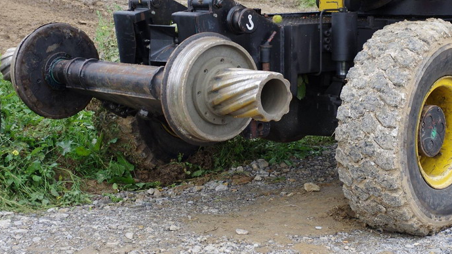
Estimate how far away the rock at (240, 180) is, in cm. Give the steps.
Edges: (231, 180), (252, 179)
Real span: about 16.3 cm
Span in pixels = sqrt((252 - 231)^2 + (180 - 179)^2) = 21 px
Focal length: about 720 px
Distance from the camera = focal length * real span / span in pixels = 720 * 16.3 / 21 = 558.9 cm
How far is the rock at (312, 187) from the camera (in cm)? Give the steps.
Edges: (303, 187), (319, 186)
Real span: about 12.1 cm
Span in pixels = sqrt((319 - 303)^2 + (187 - 186)^2) = 16 px
Distance from the camera = focal length * real span / span in pixels = 720 * 12.1 / 16 = 544.5 cm
